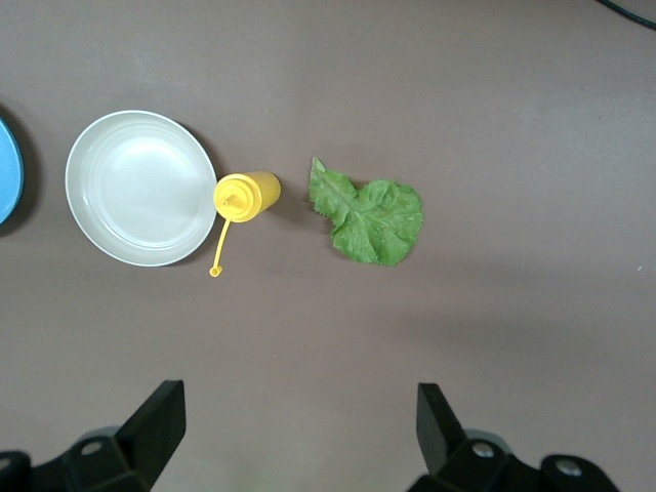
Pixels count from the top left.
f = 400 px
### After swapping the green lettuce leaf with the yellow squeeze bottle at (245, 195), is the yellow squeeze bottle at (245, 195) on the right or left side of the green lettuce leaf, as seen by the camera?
right

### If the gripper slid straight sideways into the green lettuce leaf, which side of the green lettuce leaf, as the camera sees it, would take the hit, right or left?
left

